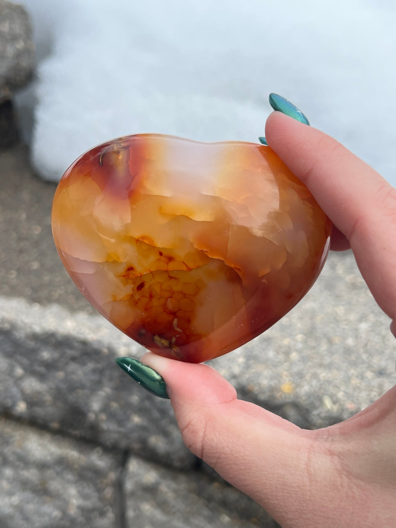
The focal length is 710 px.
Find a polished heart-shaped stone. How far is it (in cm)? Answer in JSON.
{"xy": [189, 239], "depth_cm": 17.6}
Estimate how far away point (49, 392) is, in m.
0.264
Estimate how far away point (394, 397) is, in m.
0.165
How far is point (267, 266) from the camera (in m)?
0.179
